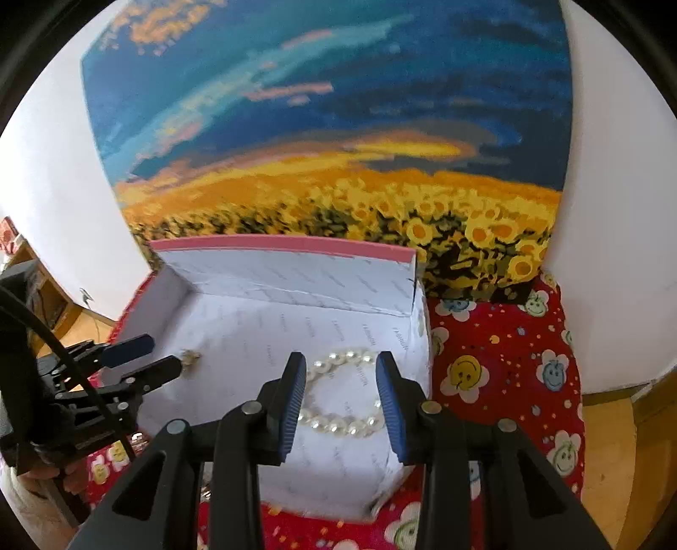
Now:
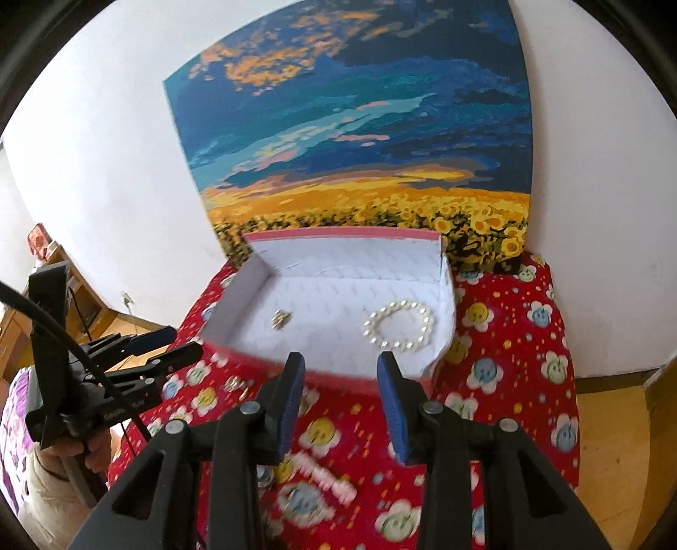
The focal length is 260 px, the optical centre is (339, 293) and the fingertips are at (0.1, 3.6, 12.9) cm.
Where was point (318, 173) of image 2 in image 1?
[229, 152]
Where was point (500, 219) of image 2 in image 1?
[512, 227]
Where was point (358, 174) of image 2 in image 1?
[285, 149]
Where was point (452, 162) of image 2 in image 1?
[441, 128]
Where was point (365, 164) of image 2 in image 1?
[296, 132]
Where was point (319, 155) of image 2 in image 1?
[230, 126]
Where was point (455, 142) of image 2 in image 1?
[449, 95]
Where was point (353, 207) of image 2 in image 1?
[280, 201]
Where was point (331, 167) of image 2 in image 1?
[246, 141]
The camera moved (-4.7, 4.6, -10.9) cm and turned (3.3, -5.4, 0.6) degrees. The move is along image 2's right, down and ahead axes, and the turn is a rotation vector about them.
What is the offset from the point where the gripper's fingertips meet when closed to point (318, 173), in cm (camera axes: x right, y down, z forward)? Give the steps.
Same point in image 1: (229, 152)
Lens distortion: too large to triangulate
Depth by eye: about 29.9 cm
Right of the camera: about -2.6 cm
Down from the camera: about -15.0 cm
From the fingertips = (right, down, depth) - fingertips = (-2.6, -15.0, 29.9) - (0.1, 3.6, 12.9) = (-2.7, -18.6, 17.0) cm
Between the fingers? no
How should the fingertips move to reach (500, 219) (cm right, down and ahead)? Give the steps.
Same point in image 1: (512, 227)
Lens distortion: too large to triangulate
Depth by eye: about 26.0 cm
Right of the camera: about 19.3 cm
Down from the camera: about -8.9 cm
From the fingertips = (right, down, depth) - fingertips = (19.3, -8.9, 26.0) - (0.1, 3.6, 12.9) = (19.2, -12.5, 13.1) cm
Between the fingers? no
